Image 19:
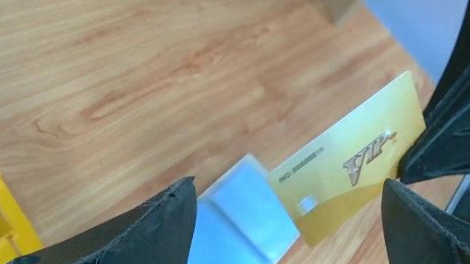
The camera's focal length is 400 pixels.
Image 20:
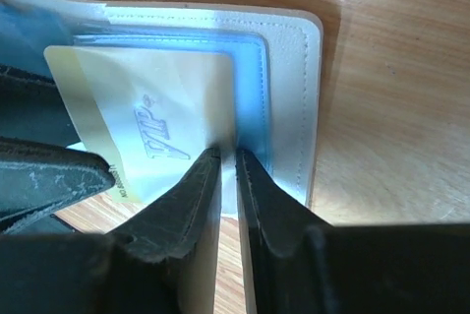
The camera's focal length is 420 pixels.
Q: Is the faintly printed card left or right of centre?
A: left
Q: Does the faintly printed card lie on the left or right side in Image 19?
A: right
